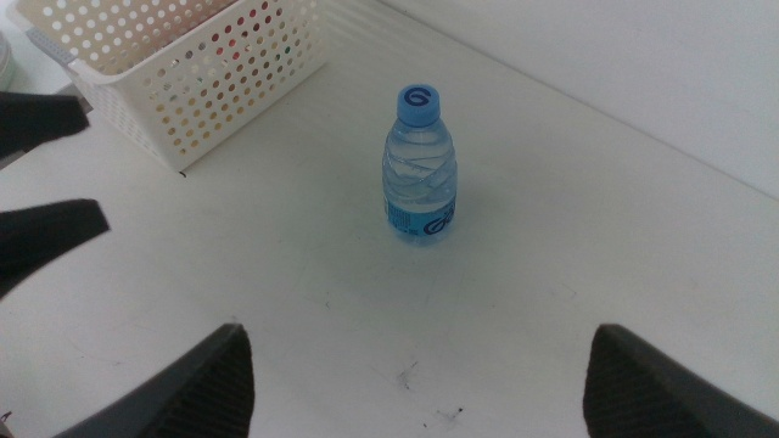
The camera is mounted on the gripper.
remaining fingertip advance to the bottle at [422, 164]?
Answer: 328 millimeters
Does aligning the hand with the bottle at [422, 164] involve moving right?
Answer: yep
